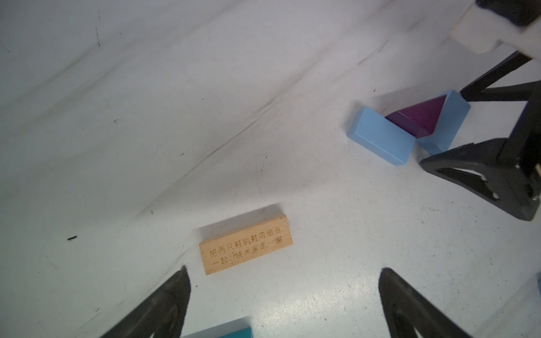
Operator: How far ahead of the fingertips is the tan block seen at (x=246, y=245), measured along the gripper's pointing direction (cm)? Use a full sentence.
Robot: The approach depth from the fingertips to the tan block seen at (x=246, y=245) is about 5 cm.
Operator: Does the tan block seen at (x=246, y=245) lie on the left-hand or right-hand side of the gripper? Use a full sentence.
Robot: The lateral correction needed for the tan block seen at (x=246, y=245) is to the left.
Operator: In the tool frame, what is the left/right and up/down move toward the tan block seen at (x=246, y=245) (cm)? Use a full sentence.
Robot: In gripper coordinates, pointing the fingers straight at the tan block seen at (x=246, y=245) calls for a shift of 2 cm to the left and 4 cm down.
